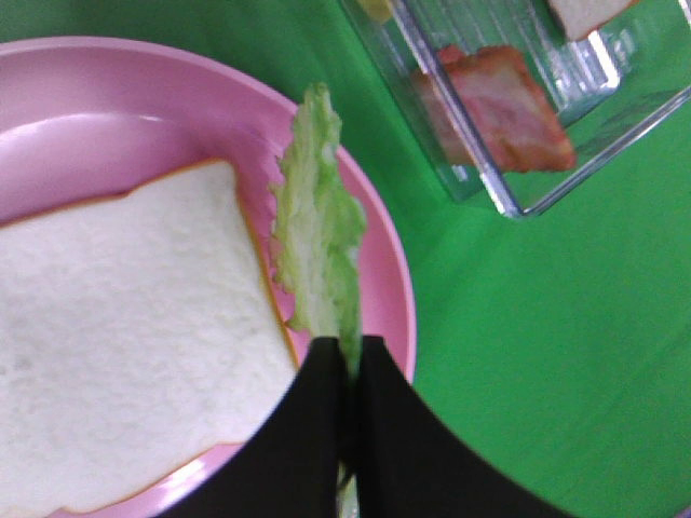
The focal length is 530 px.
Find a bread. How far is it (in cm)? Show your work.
Location: (145, 353)
Opposite edges: (73, 206), (159, 478)
Apparent span = √((159 - 73)² + (478 - 206)²) = 285 px
Physical span ≈ 9.6 cm
Distance = focal length · physical span / apparent span = 530 · 9.6 / 285 = 17.9 cm
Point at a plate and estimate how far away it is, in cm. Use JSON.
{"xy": [104, 113], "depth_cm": 18.9}
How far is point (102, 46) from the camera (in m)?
0.168
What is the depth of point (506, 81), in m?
0.160
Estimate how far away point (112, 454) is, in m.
0.178
